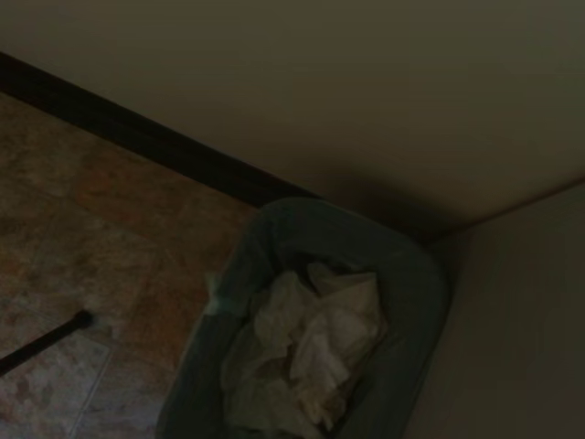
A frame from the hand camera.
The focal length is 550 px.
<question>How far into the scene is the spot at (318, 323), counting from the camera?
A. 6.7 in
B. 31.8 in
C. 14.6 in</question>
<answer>B</answer>
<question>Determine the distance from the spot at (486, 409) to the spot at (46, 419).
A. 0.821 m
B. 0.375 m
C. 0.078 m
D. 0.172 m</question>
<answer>A</answer>
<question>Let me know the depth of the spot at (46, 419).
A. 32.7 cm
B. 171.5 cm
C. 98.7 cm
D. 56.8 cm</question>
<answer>C</answer>
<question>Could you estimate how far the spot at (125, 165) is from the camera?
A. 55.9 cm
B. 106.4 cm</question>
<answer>B</answer>
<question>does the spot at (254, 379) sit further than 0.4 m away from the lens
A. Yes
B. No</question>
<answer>A</answer>
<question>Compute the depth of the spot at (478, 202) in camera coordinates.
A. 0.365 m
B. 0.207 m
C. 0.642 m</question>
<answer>C</answer>
